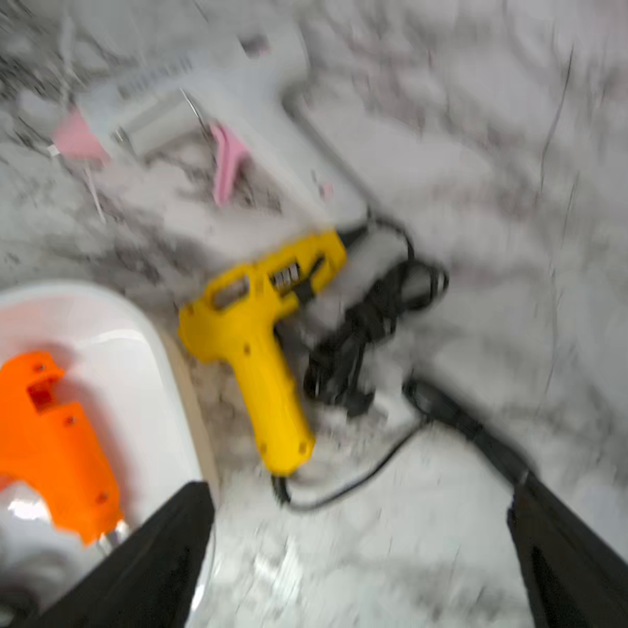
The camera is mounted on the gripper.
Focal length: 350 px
Query: What horizontal-and-vertical displacement aligns the gripper with the pink trigger? Reply in plain English.
Result: That's 9.0 centimeters to the left and 6.7 centimeters up.
Query: Is the gripper to the left of the white glue gun at x=216, y=88 in the image? True or false?
Result: false
Query: How far in the gripper's pointing direction does the pink trigger lie beyond the fingertips? Reply in plain English.
Result: 18.8 centimeters or so.
Query: The yellow glue gun at x=227, y=323 — left of the gripper or not? True or false?
Result: true
Query: In this camera frame, is the white glue gun at x=216, y=88 above or below where the gripper is pointing, i.e. should it move up or down? Reply in plain English.
Result: Up, toward the white glue gun at x=216, y=88.
Query: How far ahead of your fingertips is the white glue gun at x=216, y=88, counting only the way the gripper faces? Reply in plain English.
Result: Around 19.5 centimeters forward.
